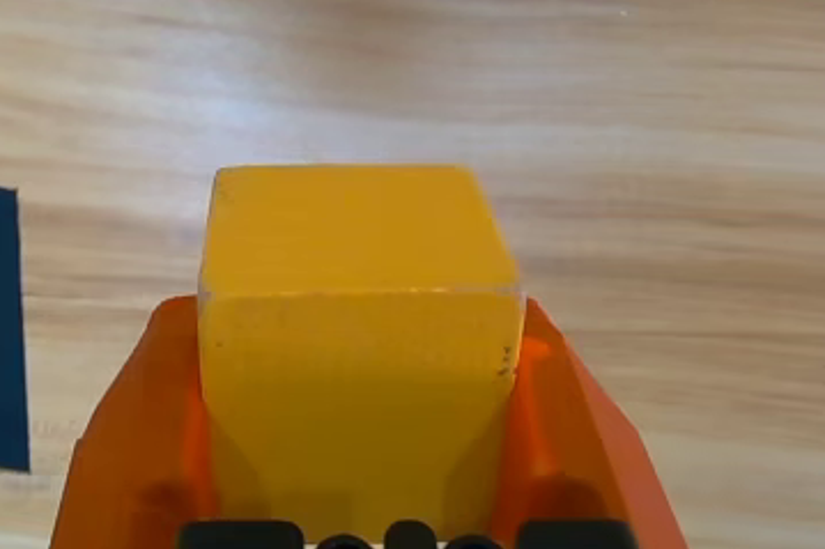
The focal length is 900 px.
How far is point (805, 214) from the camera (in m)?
0.261
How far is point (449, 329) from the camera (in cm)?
11.2
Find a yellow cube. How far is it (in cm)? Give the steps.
Pixel: (361, 295)
Edges: (201, 352), (515, 352)
Size in the image = 515 - 201 = 314 px
Physical size ~ 4.0 cm
Depth = focal length * physical size / size in the image = 900 * 4.0 / 314 = 11.5 cm
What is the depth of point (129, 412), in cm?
11.3
